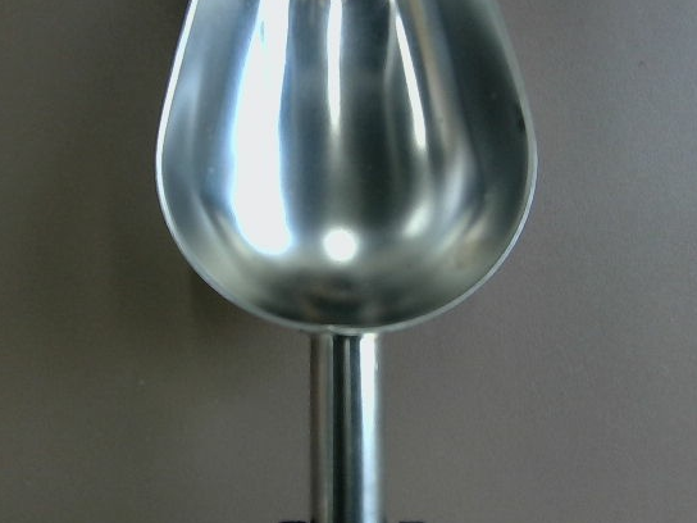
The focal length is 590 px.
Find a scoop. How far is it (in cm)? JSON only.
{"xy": [346, 144], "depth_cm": 14.9}
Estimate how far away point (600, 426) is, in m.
0.203
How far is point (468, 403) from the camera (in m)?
0.203
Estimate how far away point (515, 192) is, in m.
0.158
